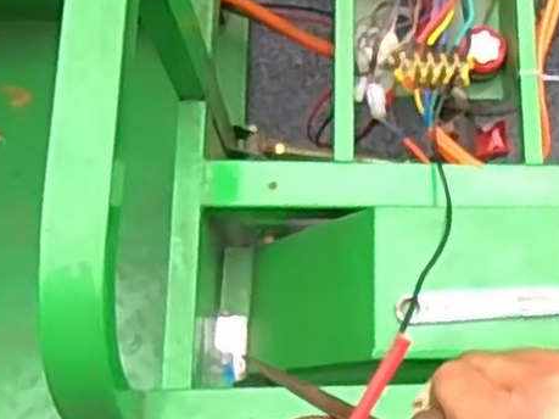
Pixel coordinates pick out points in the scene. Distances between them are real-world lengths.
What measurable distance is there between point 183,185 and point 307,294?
0.182 metres

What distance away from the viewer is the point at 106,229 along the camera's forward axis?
0.555 m

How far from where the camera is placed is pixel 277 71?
151.5 centimetres

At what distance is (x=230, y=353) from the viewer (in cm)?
97.9

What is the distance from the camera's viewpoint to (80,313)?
550 mm

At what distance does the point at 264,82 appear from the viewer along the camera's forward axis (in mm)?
1510

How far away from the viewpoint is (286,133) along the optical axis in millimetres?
1491

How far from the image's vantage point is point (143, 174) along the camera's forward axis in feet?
4.045

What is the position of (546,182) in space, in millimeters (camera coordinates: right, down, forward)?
(276, -28, 878)

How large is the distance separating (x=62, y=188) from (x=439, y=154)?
498mm

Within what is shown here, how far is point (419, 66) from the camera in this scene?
3.141 feet

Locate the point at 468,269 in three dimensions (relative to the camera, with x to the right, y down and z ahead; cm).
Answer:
(17.3, 5.5, 78.6)

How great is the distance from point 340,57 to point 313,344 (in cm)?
31.0

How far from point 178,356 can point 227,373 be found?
0.130m

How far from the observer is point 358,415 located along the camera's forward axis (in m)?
0.293

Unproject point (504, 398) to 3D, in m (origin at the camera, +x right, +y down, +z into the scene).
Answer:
(0.081, 0.069, 0.308)

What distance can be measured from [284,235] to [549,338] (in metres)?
0.335

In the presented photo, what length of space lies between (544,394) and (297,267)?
0.664m
